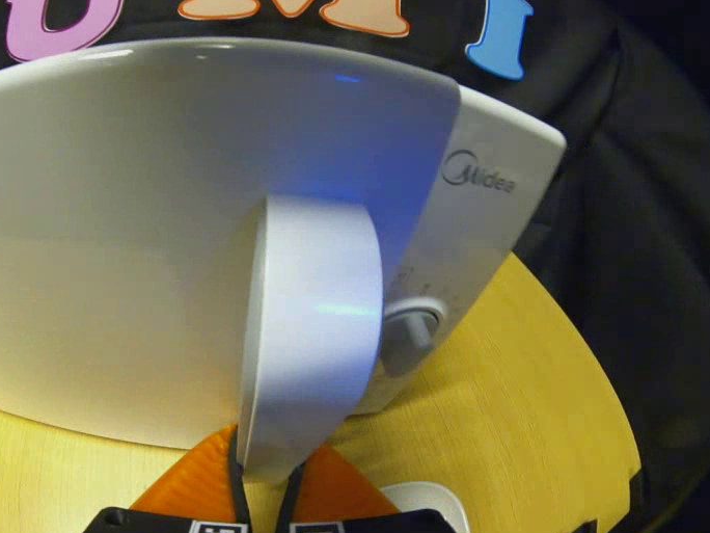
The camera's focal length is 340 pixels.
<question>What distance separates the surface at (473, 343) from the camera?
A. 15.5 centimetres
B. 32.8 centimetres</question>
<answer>B.</answer>
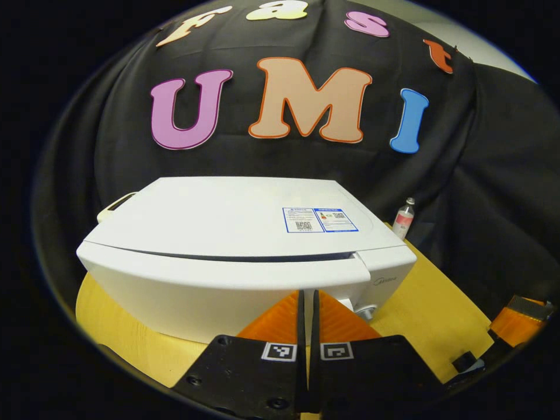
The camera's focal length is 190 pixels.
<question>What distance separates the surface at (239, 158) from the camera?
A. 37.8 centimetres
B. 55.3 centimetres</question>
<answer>B.</answer>
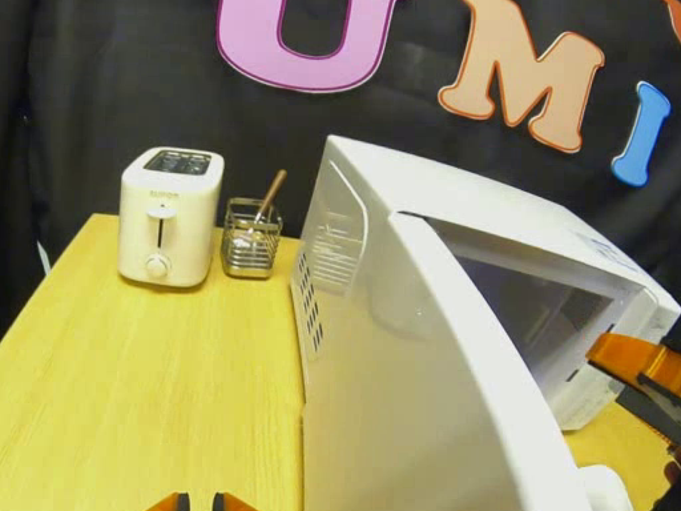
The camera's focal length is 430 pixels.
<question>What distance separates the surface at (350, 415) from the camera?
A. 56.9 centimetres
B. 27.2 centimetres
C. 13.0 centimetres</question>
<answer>B.</answer>
